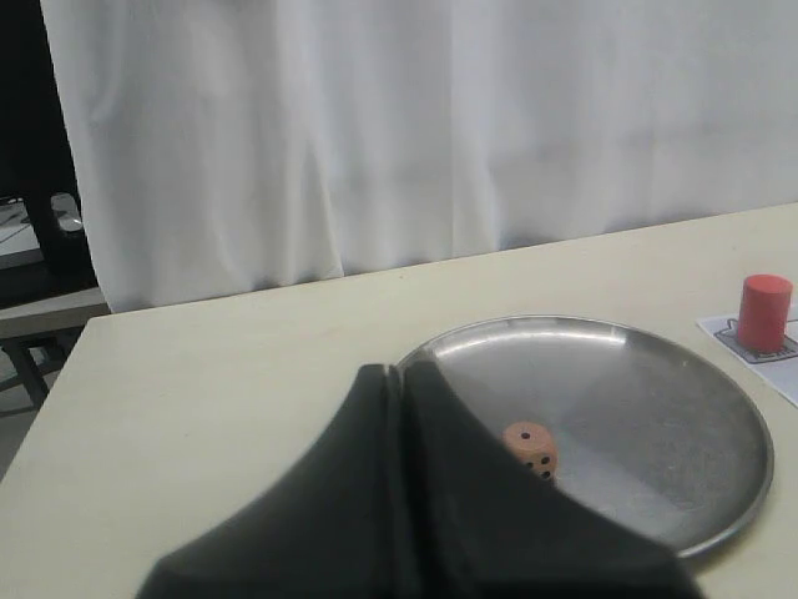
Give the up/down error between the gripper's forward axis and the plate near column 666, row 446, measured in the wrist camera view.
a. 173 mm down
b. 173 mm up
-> a
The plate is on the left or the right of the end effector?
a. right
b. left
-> a
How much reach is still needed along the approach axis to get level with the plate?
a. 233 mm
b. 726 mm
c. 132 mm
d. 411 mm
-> a
